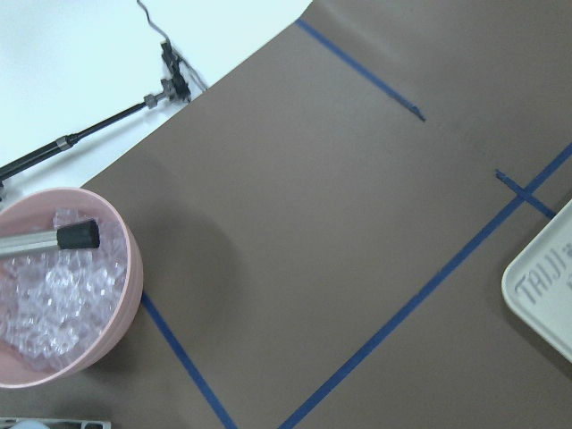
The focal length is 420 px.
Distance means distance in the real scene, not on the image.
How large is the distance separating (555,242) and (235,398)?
39.3 cm

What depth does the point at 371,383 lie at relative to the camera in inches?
16.73

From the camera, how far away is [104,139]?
606 millimetres

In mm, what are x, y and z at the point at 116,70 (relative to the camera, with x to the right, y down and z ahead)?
(-264, -228, 646)

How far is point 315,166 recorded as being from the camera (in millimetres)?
550

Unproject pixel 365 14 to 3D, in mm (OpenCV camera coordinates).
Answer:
(118, -304, 623)

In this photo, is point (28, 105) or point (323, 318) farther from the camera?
point (28, 105)

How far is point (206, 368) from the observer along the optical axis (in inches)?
17.55

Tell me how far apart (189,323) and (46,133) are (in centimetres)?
36.9

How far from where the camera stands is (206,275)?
49.5cm

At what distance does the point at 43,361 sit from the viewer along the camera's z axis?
427 mm

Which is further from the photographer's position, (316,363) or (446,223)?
(446,223)

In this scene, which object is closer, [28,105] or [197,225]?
[197,225]

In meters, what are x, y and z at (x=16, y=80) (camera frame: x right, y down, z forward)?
(-0.426, -0.215, 0.653)

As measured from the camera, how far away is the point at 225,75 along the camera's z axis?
0.627m

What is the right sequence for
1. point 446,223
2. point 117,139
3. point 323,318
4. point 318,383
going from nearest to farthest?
1. point 318,383
2. point 323,318
3. point 446,223
4. point 117,139

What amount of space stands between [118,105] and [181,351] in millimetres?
380

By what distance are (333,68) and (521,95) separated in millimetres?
264

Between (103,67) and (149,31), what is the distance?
3.71 inches

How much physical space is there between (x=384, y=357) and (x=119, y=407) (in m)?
0.283

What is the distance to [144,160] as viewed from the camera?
0.579m

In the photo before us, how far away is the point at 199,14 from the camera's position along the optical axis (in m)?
0.664

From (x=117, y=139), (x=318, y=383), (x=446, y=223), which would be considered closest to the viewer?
(x=318, y=383)
